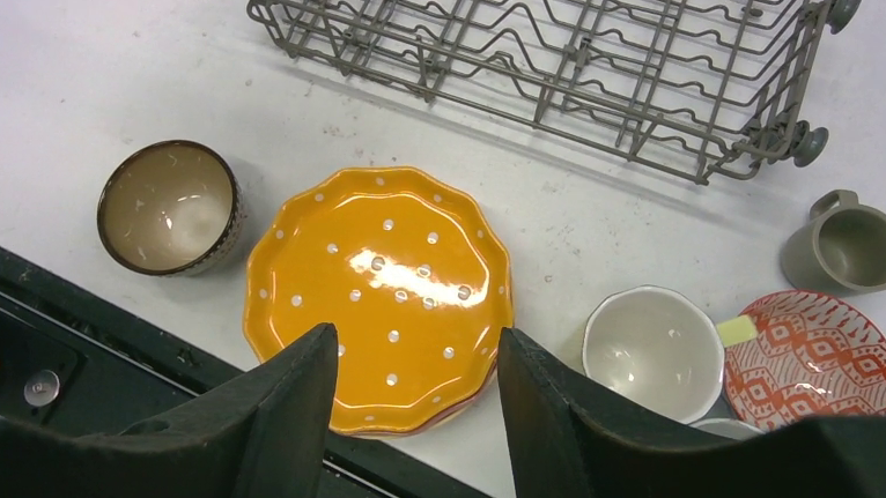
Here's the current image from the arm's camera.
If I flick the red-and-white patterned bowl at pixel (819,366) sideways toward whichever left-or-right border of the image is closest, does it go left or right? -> right
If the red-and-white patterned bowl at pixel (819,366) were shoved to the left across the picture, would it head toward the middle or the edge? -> the middle
